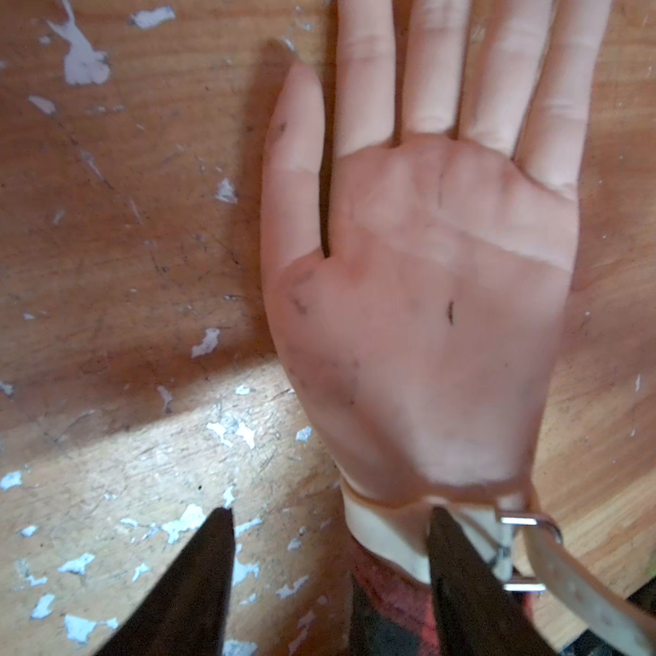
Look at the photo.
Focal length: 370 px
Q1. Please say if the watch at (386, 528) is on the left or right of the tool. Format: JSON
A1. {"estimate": "right"}

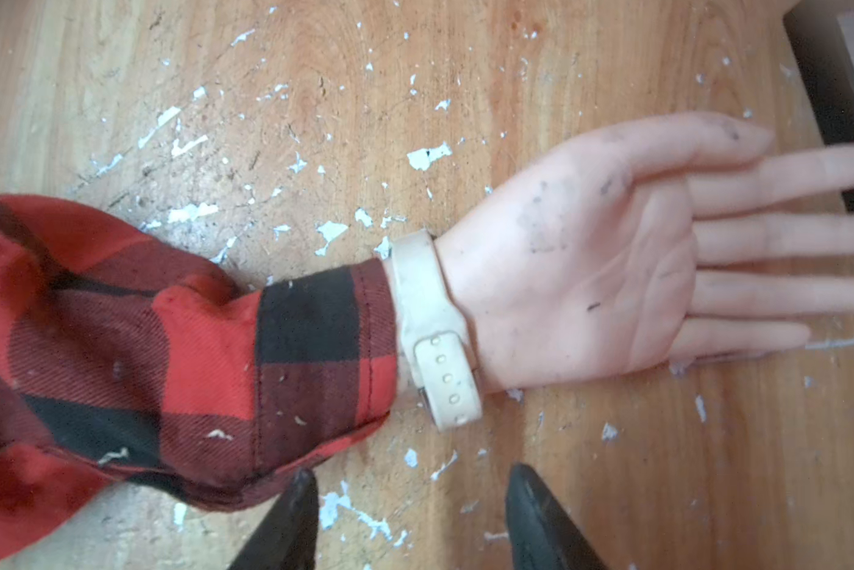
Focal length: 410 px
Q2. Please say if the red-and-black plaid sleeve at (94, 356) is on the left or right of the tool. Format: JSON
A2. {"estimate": "left"}

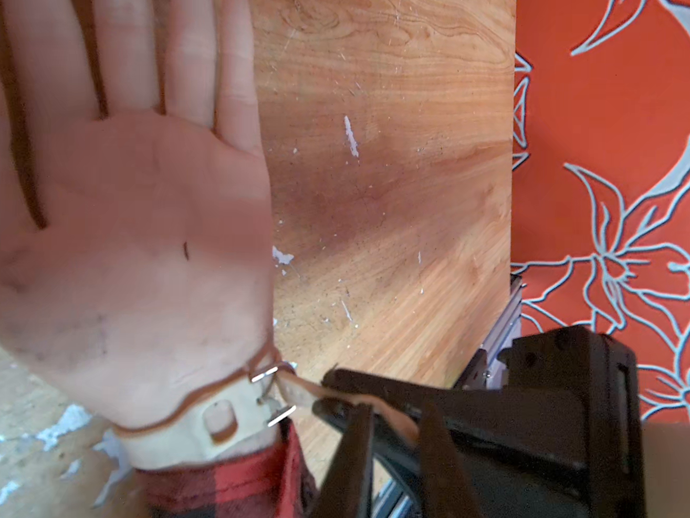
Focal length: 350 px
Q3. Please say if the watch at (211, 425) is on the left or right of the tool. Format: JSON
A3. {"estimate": "left"}

